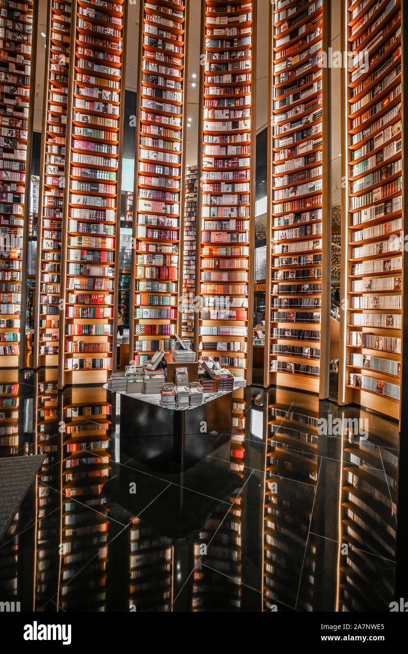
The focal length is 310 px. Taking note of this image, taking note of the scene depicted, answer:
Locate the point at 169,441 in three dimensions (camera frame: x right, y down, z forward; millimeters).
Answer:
(-371, 1228, 3328)

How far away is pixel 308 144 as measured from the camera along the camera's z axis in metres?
5.39

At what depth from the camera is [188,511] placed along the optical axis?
2.25 m

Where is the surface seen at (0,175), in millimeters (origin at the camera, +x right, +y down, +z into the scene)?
(-4256, -3171, 6508)

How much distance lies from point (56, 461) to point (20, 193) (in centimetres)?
618

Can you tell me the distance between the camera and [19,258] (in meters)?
6.78

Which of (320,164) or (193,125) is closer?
(320,164)

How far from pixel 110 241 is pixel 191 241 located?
4102 mm

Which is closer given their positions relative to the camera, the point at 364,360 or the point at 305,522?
the point at 305,522

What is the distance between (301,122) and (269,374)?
4.65 meters

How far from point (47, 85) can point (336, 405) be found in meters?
7.77

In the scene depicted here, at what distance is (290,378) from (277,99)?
17.1ft

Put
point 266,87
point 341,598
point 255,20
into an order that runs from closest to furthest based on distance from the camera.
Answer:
point 341,598 → point 255,20 → point 266,87

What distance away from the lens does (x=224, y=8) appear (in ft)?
19.9

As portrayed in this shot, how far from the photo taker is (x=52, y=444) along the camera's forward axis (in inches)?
130

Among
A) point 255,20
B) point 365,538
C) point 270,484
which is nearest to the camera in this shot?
point 365,538

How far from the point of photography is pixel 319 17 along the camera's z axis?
521cm

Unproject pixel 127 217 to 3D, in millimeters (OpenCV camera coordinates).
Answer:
(-2034, -2941, 8312)

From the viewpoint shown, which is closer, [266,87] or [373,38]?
[373,38]

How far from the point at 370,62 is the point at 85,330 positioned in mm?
6111

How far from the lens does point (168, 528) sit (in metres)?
2.06

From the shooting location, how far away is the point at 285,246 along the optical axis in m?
5.86

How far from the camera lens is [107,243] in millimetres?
5902
